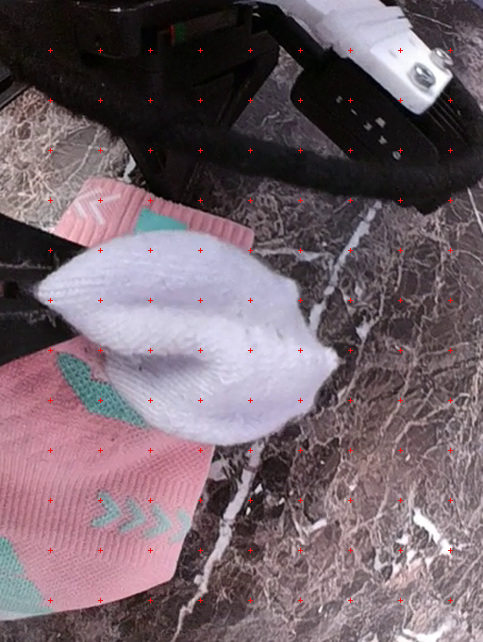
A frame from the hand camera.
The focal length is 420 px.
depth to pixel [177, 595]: 15.9 cm
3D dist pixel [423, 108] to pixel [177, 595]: 20.0 cm
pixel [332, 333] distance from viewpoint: 19.3 cm
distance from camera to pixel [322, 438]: 18.4 cm
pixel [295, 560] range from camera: 17.1 cm
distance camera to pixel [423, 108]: 8.2 cm
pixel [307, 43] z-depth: 10.0 cm
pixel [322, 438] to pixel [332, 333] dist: 4.9 cm
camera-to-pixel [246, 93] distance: 13.3 cm
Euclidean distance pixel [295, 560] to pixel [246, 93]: 19.5 cm
